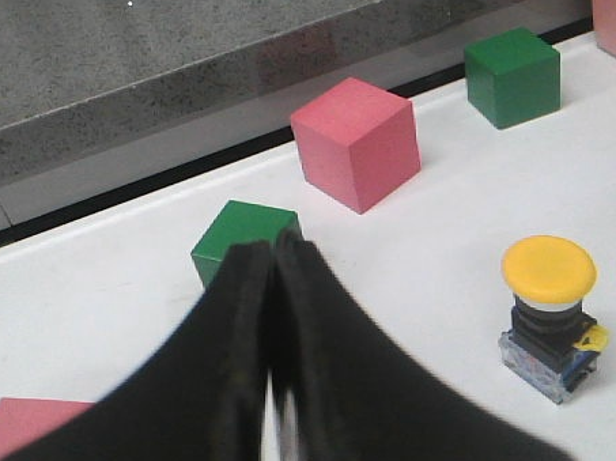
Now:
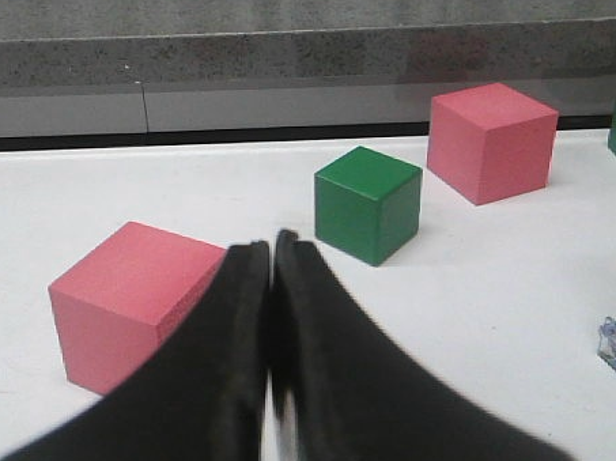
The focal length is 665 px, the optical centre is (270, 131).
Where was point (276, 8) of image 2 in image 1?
[107, 55]
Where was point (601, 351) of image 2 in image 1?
[506, 360]
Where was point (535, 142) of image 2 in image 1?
[397, 137]
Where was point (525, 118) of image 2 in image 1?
[382, 120]
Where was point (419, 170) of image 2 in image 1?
[294, 214]
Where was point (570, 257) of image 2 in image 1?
[458, 251]
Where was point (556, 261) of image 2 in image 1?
[447, 260]
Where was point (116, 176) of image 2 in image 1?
out of view
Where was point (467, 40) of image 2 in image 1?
[308, 41]
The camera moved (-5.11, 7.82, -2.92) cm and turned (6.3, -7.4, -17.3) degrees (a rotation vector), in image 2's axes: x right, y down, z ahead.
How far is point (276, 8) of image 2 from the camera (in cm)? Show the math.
Same point in image 1: (107, 55)
Lens distortion: small
Without the rotation = (107, 55) rotated by (-6.3, 7.4, 17.3) degrees = (214, 97)
Shift in y = 97 − 8 = 89 px
Pixels from centre = 97 − 131 = -34 px
Depth = (focal length × move down − pixels from centre × move ahead) ÷ shift = (665 × 7.82 − (-34) × (-2.92)) ÷ 89 = (5200.3 − 99.28) ÷ 89 = 5101.02 ÷ 89 = 57.3 cm
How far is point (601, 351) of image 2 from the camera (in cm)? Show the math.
Same point in image 1: (506, 360)
Lens distortion: small
Without the rotation = (506, 360) rotated by (-6.3, 7.4, 17.3) degrees = (521, 540)
Shift in y = 540 − 351 = 189 px
Pixels from centre = 540 − 131 = 409 px
Depth = (focal length × move down − pixels from centre × move ahead) ÷ shift = (665 × 7.82 − 409 × (-2.92)) ÷ 189 = (5200.3 − (-1194.28)) ÷ 189 = 6394.58 ÷ 189 = 33.8 cm
